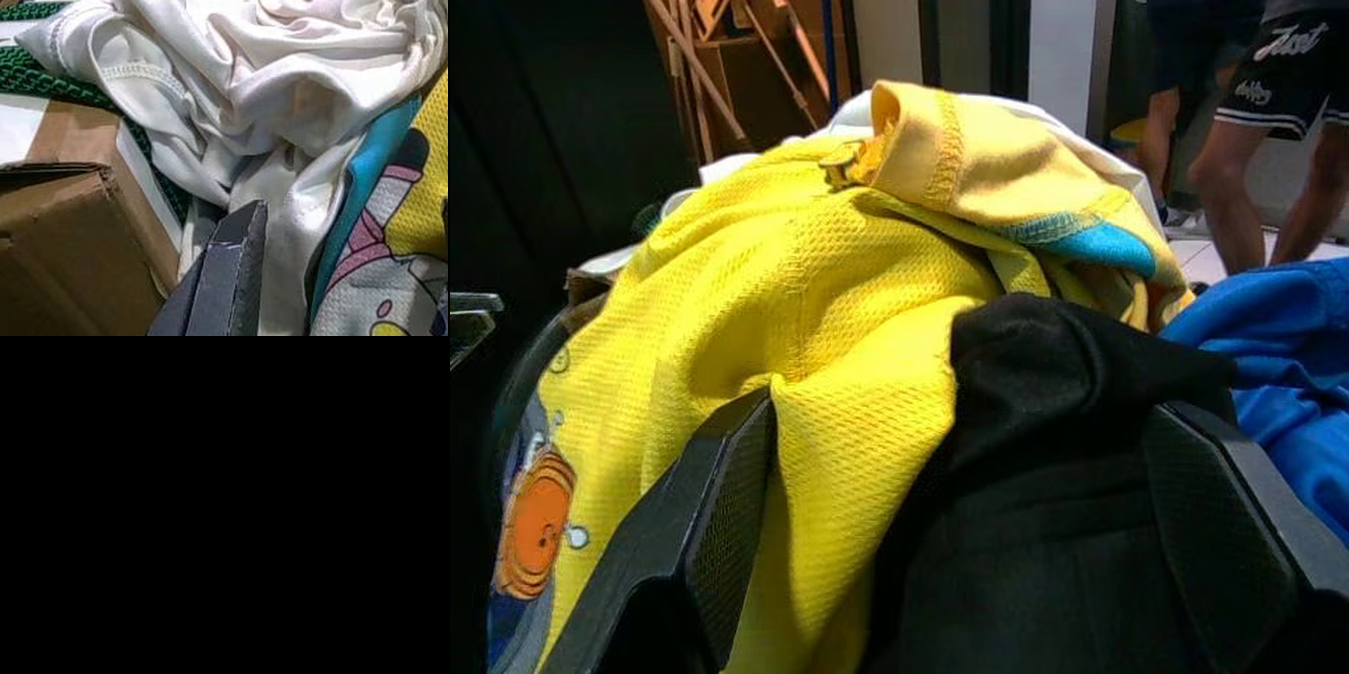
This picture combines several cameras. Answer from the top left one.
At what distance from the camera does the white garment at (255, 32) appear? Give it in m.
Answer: ~0.192 m
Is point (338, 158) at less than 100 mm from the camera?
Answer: no
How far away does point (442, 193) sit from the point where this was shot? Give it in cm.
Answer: ~13.3 cm
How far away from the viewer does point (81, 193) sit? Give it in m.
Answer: ~0.163 m
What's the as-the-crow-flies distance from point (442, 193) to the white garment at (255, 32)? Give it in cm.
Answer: ~9.2 cm
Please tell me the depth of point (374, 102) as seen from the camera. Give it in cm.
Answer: ~15.7 cm
